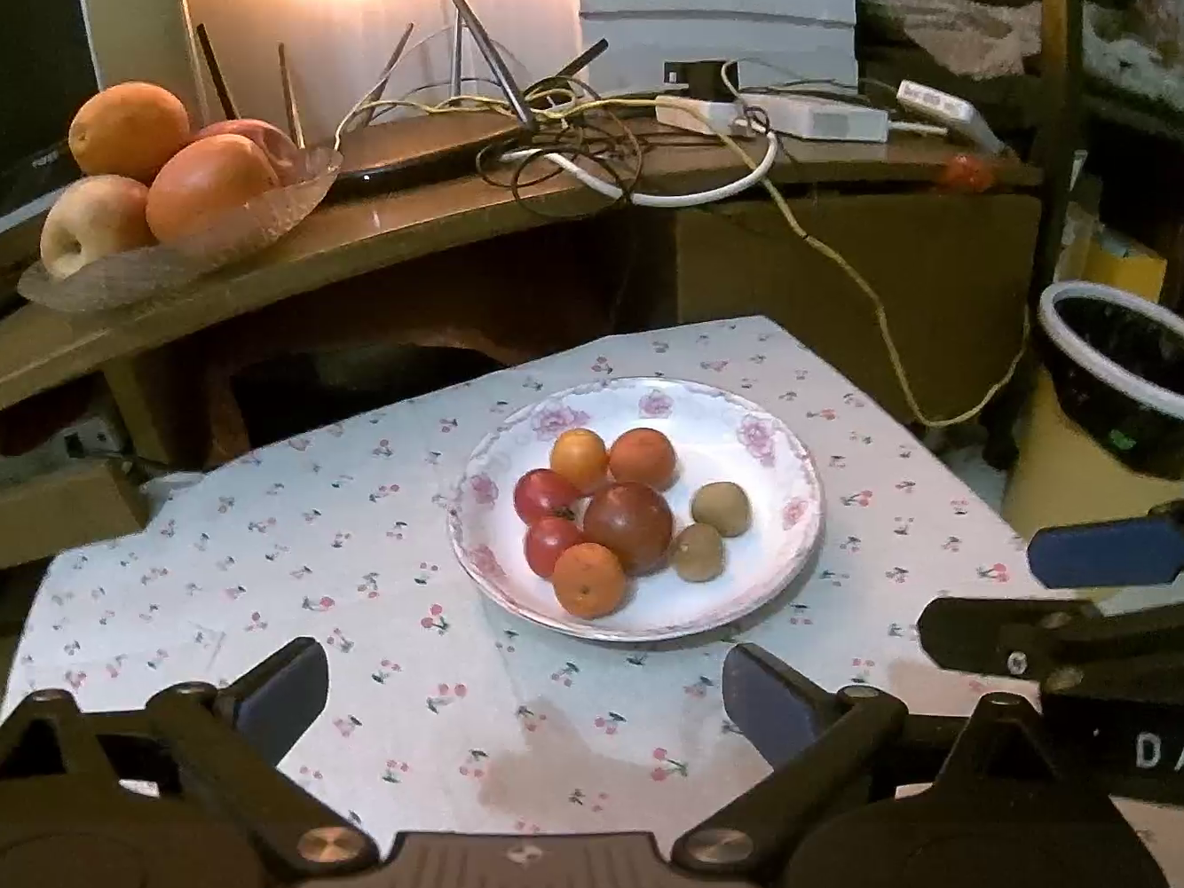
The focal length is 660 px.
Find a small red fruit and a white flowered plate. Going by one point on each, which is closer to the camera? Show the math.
Small red fruit: pixel (969, 173), depth: about 42.1 cm
White flowered plate: pixel (772, 581), depth: about 25.9 cm
Compare the depths: 25.9 < 42.1
Answer: white flowered plate
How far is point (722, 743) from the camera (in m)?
0.24
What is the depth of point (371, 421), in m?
0.44
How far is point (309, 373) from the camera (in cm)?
52.0
